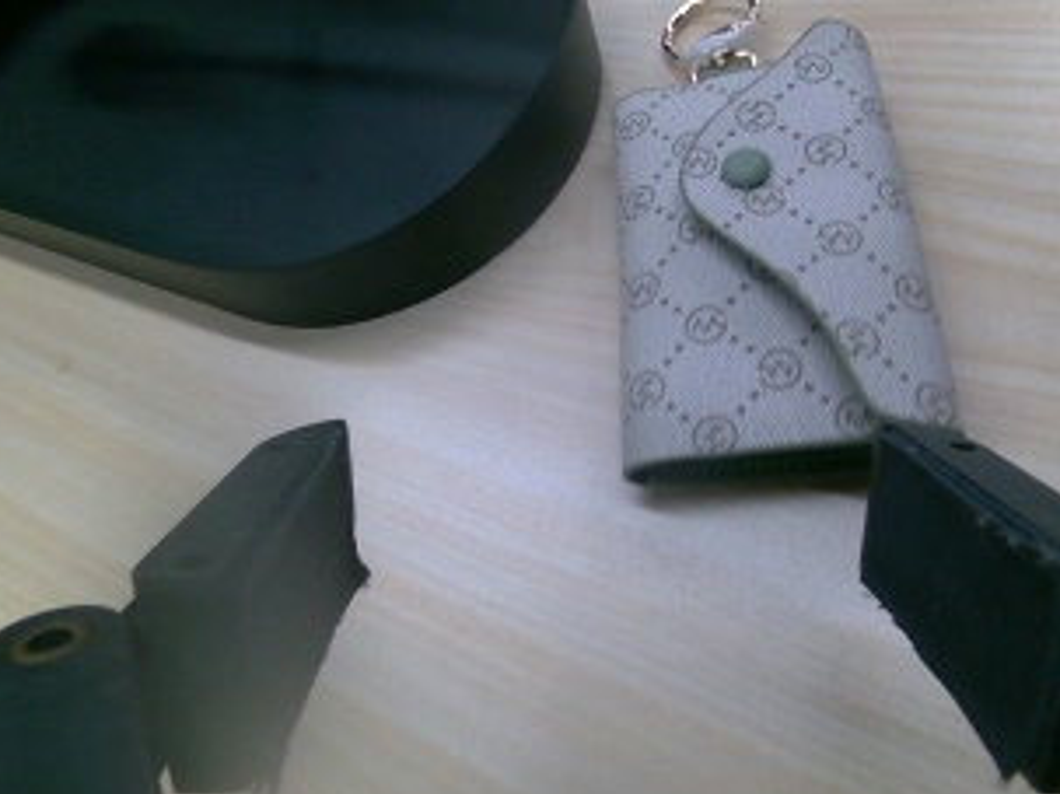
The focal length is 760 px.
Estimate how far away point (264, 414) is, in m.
0.21
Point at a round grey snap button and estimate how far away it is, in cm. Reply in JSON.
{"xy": [743, 166], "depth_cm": 16.2}
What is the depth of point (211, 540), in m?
0.07
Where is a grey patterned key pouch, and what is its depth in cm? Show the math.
Pixel: (785, 351)
Edge pixels: (625, 292), (911, 225)
Apparent size = √((911 − 625)² + (292 − 225)²) = 294 px
Actual size ≈ 6.0 cm
Depth = focal length × actual size ÷ apparent size = 760 × 6.0 ÷ 294 = 15.5 cm
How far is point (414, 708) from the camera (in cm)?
16.3
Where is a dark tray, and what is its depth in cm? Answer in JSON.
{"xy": [292, 155], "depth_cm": 24.7}
